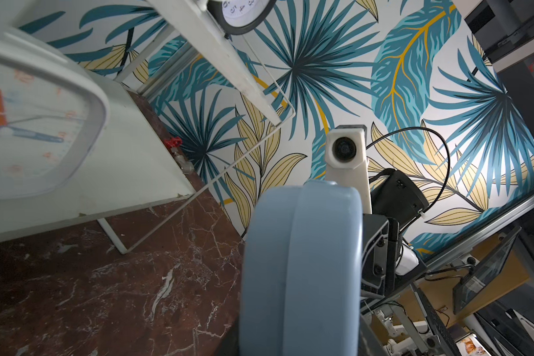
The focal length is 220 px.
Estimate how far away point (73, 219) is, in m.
0.177
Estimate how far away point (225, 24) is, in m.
0.234
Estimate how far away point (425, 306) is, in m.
0.663
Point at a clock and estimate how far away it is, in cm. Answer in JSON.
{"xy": [47, 107], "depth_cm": 13.4}
